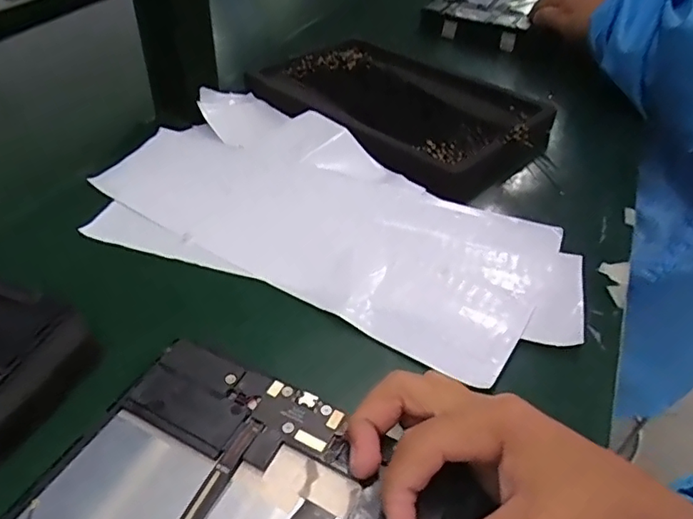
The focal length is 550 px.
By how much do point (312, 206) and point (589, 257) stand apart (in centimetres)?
18.8

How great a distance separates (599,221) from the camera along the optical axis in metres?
0.38

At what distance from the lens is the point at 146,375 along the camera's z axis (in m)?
0.25

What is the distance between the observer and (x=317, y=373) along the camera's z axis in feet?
0.96

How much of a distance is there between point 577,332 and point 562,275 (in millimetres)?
44

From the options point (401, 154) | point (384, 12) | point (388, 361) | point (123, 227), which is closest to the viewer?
point (388, 361)

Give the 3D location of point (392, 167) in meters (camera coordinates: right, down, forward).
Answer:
(0.035, -0.070, 0.413)

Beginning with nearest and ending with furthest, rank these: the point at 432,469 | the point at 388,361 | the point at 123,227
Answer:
the point at 432,469, the point at 388,361, the point at 123,227

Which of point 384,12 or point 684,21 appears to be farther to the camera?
point 384,12

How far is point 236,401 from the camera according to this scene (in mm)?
242

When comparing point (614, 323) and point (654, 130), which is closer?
point (614, 323)

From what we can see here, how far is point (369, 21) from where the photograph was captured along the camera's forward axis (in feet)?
3.19

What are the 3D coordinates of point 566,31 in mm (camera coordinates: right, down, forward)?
(223, -232, 553)

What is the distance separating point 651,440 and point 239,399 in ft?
3.59

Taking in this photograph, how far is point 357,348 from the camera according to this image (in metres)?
0.30

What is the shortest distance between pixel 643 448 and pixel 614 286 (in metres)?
0.93

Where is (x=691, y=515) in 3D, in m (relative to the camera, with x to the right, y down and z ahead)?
(0.124, 0.092, 0.196)

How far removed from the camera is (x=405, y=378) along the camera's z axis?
0.751 feet

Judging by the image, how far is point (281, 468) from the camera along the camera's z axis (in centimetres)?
22.1

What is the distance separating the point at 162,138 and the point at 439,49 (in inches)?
15.15

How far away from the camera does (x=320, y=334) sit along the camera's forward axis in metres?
0.30

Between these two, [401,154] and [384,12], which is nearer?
[401,154]

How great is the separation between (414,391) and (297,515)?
0.217ft
